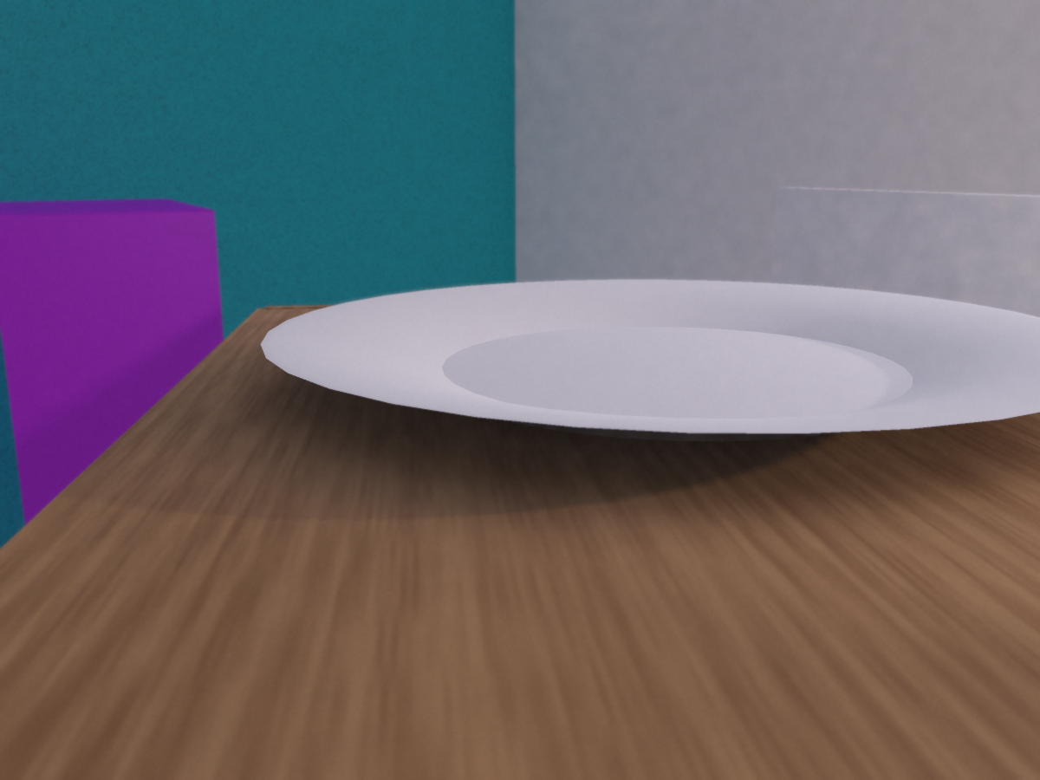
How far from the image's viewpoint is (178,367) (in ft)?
6.506

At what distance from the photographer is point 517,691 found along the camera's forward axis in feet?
0.426

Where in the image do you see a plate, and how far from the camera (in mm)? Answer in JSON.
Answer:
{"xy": [674, 357], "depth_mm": 327}

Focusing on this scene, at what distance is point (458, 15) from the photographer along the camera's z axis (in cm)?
383.5

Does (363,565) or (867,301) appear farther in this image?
(867,301)

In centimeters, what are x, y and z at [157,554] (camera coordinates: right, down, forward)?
(-6.4, 2.9, 17.5)

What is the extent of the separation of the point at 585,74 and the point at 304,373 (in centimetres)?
380.9

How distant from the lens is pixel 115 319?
6.275 feet

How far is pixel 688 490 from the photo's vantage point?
0.208 metres

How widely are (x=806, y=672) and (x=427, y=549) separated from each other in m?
0.070

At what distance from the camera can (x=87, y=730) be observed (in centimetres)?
12.1

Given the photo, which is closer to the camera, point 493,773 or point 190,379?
point 493,773

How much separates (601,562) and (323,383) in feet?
0.308

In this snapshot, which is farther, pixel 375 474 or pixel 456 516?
pixel 375 474

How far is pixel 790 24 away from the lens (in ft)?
10.555

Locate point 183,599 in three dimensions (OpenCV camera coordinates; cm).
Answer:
(-5.4, 3.3, 15.7)

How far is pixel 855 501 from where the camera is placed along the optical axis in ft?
0.660

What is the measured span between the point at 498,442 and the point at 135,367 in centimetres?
186.2
